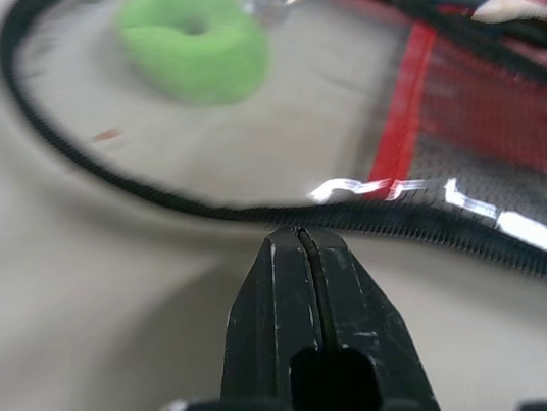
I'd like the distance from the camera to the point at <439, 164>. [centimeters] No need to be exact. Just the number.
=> 12
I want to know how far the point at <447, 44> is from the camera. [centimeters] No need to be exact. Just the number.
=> 16
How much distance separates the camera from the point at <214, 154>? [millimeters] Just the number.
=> 122
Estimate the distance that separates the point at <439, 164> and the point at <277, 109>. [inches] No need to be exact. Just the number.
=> 2
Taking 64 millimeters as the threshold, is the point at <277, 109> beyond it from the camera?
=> Yes.
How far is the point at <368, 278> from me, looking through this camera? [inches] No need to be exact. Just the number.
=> 3
